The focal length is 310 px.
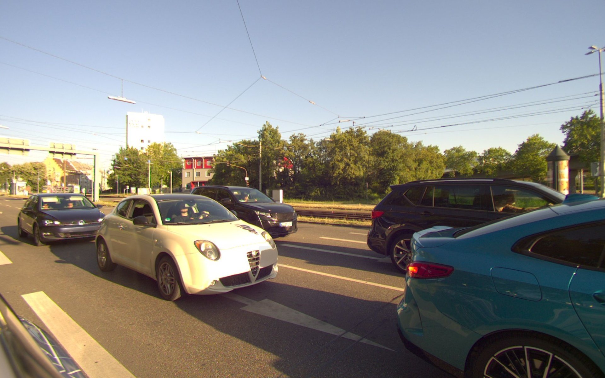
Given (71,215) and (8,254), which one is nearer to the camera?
(8,254)

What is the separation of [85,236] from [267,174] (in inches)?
2128

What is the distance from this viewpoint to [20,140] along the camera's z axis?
33.2 m

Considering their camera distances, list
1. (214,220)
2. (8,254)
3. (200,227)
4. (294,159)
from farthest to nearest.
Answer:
(294,159) > (8,254) > (214,220) > (200,227)

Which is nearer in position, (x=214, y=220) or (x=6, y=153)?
(x=214, y=220)

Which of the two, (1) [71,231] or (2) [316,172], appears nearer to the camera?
(1) [71,231]

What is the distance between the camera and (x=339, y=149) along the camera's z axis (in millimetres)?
47395

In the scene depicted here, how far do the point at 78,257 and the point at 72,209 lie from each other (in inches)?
120

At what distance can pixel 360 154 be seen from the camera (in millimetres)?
48115

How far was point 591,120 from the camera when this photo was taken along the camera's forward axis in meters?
57.7

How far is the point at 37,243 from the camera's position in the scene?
855 cm

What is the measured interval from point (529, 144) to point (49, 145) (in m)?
88.5

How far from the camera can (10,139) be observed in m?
32.6

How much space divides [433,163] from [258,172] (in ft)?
119

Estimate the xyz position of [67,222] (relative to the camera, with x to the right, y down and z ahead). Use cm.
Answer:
(-632, 92, 863)

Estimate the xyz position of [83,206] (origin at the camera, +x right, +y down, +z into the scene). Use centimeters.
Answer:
(-740, 63, 1083)

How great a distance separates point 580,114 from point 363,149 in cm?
4344

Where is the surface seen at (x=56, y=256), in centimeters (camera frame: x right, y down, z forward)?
(-567, 157, 740)

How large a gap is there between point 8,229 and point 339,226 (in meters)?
13.7

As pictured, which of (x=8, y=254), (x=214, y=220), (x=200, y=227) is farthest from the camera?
(x=8, y=254)

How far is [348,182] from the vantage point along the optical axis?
5116 cm

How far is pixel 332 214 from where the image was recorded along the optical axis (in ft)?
74.9

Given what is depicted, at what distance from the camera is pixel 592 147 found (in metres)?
59.6
